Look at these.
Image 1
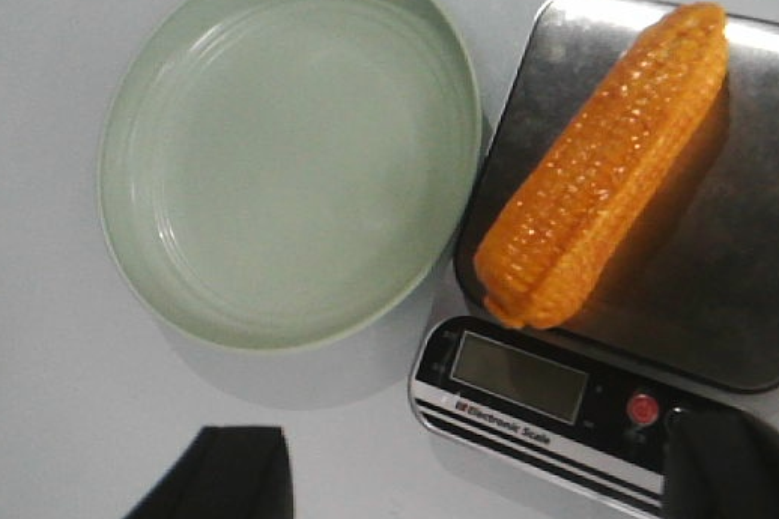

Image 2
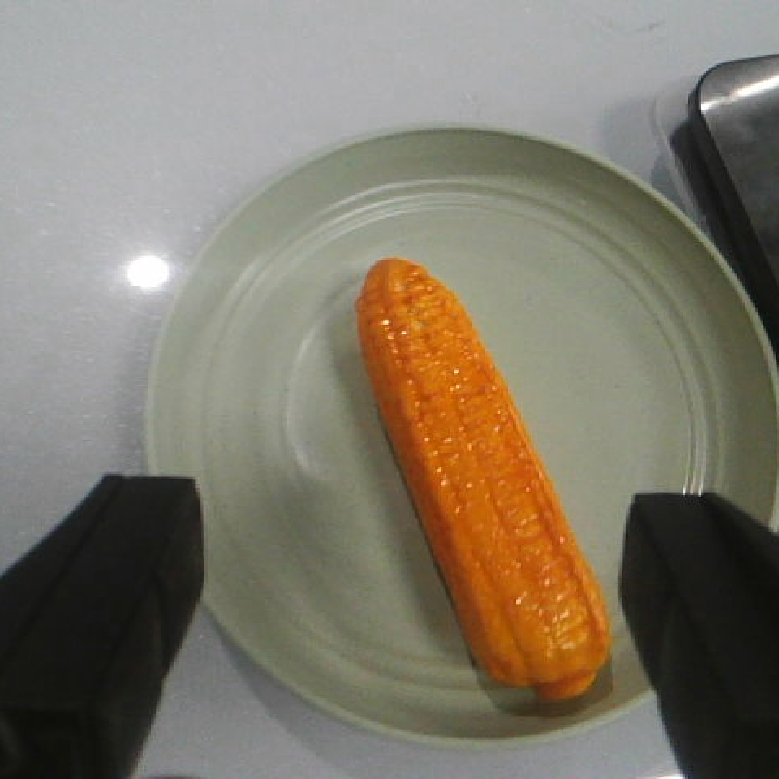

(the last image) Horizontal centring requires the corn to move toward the left.
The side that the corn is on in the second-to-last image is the right.
